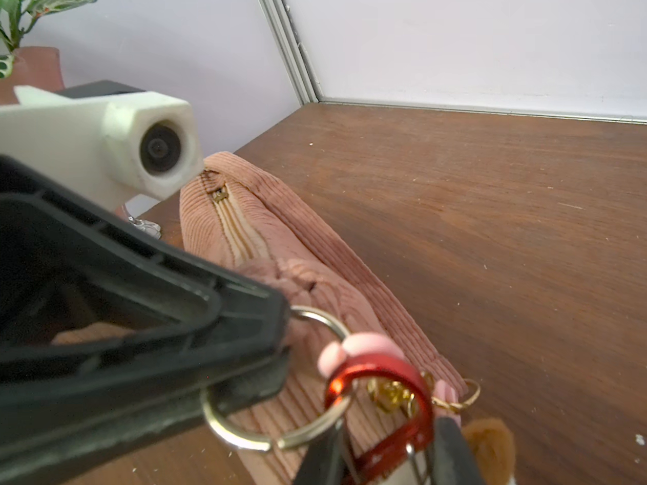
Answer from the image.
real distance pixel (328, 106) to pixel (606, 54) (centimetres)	52.3
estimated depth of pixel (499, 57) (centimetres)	42.7
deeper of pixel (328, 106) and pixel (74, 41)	pixel (328, 106)
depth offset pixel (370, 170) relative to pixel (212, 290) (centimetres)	40.1
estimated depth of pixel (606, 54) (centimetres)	33.5
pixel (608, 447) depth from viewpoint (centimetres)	16.5
